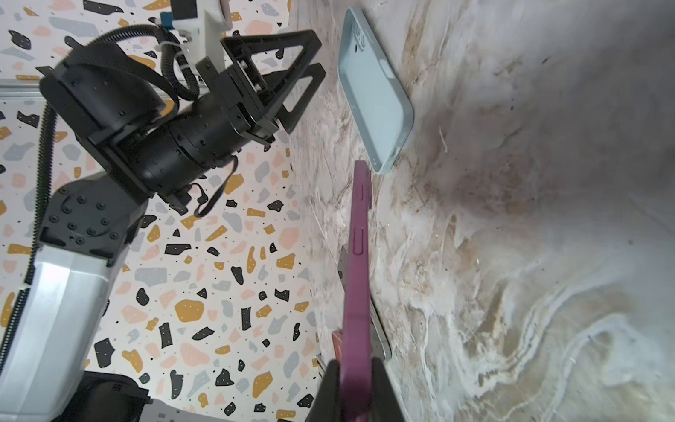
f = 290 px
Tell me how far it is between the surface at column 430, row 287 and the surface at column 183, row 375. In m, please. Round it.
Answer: approximately 0.74 m
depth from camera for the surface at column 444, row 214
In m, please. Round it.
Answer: approximately 0.20 m
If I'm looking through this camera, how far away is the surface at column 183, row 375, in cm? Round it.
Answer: approximately 72 cm
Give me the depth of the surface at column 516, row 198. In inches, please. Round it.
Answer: approximately 5 in
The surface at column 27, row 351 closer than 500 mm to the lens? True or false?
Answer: true
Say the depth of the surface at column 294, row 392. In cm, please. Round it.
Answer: approximately 77 cm
